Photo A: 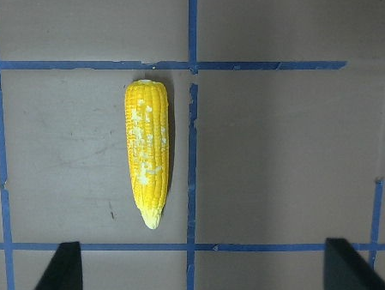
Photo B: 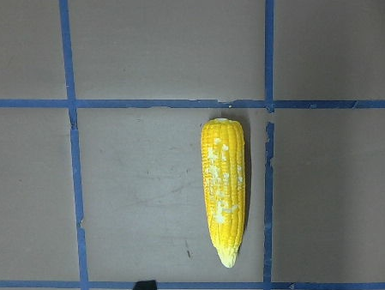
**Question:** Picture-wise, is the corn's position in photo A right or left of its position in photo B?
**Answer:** Left.

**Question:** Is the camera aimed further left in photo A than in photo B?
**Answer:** No.

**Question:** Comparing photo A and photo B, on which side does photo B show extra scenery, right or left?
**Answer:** Left.

